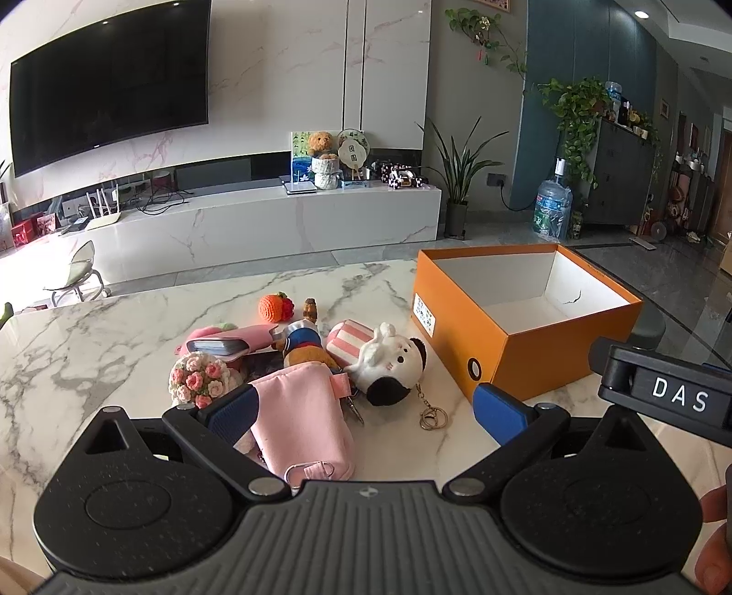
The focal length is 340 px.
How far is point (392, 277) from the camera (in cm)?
66.4
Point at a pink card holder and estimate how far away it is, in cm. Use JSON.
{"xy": [228, 343], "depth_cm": 34.6}
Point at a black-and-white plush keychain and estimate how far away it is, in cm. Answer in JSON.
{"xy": [393, 361], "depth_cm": 37.0}
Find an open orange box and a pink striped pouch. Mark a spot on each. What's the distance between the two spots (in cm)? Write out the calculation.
Open orange box: at (540, 348), depth ≈ 34.5 cm
Pink striped pouch: at (346, 340), depth ≈ 38.2 cm
Gap in the image plane ≈ 21.7 cm
Depth gap = 38.2 - 34.5 = 3.7 cm
Total distance = sqrt(gap in the image plane^2 + depth gap^2) = sqrt(21.7^2 + 3.7^2) = 22.0 cm
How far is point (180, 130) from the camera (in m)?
1.386
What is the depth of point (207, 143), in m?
1.484
